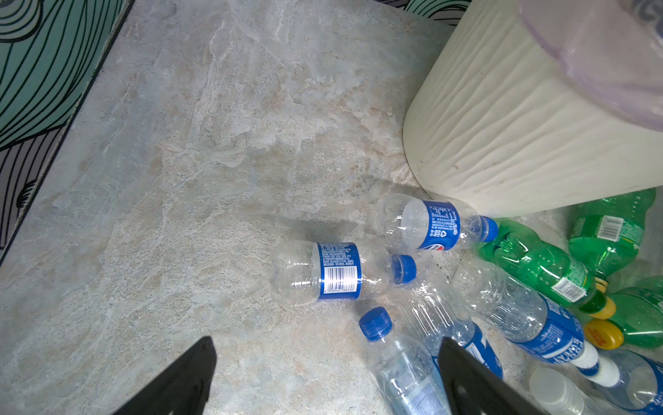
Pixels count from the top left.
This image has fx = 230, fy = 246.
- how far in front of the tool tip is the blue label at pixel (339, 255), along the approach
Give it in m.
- 0.130 metres
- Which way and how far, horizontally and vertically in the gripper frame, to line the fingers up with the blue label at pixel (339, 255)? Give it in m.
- Right: 0.016 metres and down: 0.052 metres
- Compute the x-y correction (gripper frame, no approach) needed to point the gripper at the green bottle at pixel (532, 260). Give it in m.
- Right: 0.244 metres and down: 0.078 metres
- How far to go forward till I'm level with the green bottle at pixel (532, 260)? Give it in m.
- 0.155 metres
